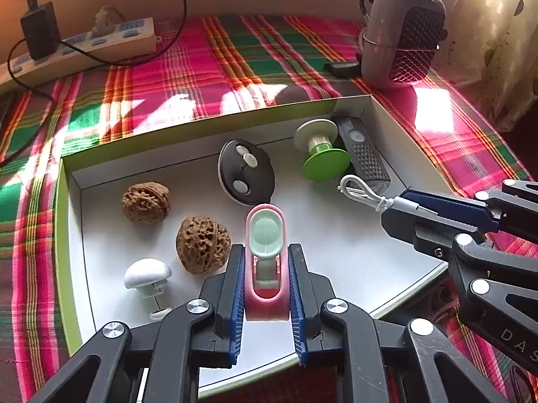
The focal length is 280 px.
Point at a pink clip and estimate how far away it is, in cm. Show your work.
Location: (265, 242)
Edge pixels: (245, 262), (287, 262)
Size in the image = 287 − 245 = 42 px
True size ≈ 1.7 cm
Depth = focal length × true size / size in the image = 280 × 1.7 / 42 = 11.3 cm
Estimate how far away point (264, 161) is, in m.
0.182
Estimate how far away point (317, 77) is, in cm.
29.1
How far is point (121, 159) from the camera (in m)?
0.163
